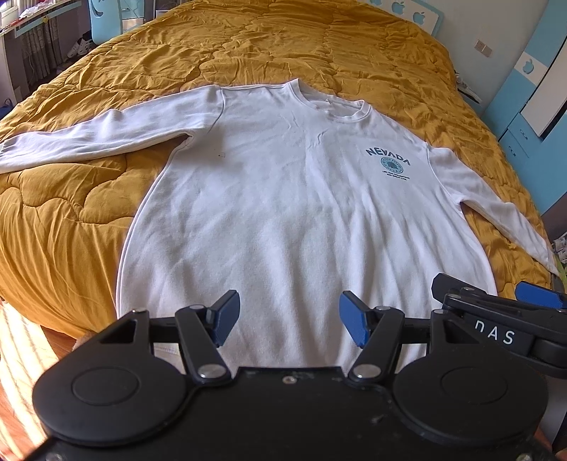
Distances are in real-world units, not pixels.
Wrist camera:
straight-line distance the point at <65, 234> to the point at <394, 326> ... 313 mm
point-to-point distance the point at <415, 375>–the point at <356, 202> ... 308 mm
viewer distance to the point at <65, 234> ... 210 mm
